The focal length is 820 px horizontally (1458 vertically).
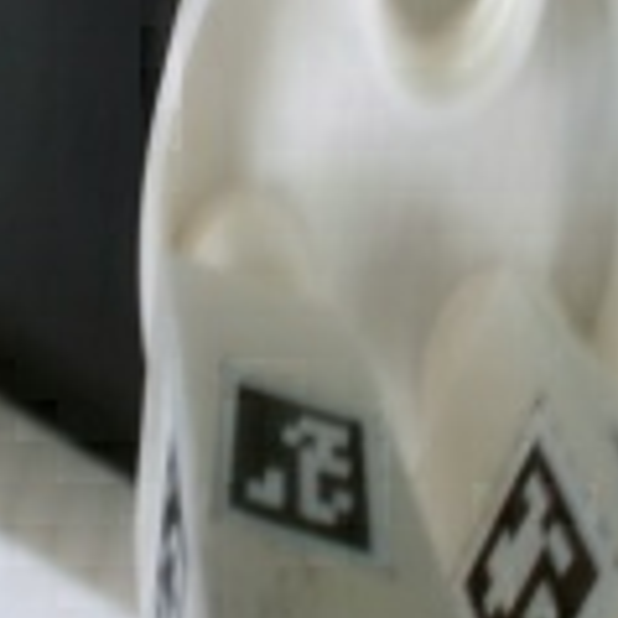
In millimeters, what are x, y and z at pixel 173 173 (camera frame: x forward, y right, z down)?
(159, -26, -15)

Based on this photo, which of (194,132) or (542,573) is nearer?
(542,573)

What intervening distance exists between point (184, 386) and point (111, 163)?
7.1cm

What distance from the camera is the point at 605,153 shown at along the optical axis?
0.586 ft

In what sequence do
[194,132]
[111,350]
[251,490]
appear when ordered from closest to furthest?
[251,490]
[194,132]
[111,350]

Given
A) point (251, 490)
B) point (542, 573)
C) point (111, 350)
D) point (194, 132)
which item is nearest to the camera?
point (251, 490)

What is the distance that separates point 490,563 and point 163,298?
6.4cm

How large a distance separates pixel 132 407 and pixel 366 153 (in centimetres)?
6.6

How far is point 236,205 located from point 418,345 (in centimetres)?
4.6

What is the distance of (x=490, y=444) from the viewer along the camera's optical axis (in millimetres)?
157

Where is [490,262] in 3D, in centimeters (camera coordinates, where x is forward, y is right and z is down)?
(18.6, 4.0, -0.6)

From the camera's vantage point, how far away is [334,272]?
0.609 ft

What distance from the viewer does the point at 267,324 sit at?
14.1 cm

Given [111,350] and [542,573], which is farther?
[111,350]

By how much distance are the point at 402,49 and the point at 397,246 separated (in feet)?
0.096

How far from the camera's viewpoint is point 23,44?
0.177 metres

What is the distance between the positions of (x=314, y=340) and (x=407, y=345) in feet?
0.173

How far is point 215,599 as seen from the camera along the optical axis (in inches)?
3.83

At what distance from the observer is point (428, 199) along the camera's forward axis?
7.18 inches

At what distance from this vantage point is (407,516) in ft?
0.390

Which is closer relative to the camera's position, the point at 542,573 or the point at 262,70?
the point at 542,573

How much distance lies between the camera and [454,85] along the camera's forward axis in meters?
0.159

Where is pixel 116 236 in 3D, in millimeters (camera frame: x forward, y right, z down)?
(187, -44, -10)
